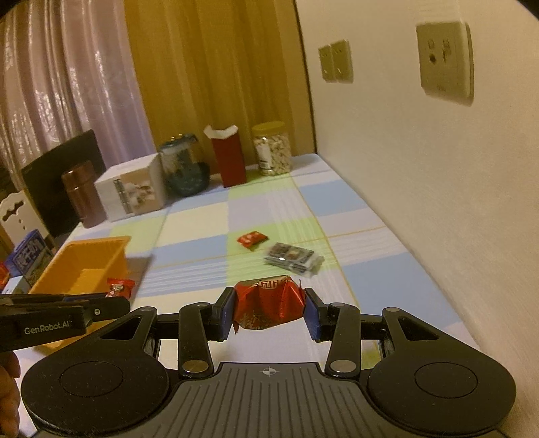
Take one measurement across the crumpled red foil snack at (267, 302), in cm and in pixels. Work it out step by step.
Real span ≈ 2.7 cm
Edge pixels: (264, 278), (271, 326)
Span in the image = sqrt((271 - 264)^2 + (326 - 278)^2) = 49 px
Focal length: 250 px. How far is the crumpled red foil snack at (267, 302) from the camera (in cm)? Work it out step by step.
Depth = focal length * real span / span in the image = 250 * 2.7 / 49 = 13.8 cm
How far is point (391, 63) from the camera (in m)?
0.269
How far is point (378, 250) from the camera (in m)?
0.382
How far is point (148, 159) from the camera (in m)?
0.640
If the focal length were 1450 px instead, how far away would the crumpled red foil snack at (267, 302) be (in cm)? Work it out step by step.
Depth = focal length * real span / span in the image = 1450 * 2.7 / 49 = 79.9 cm
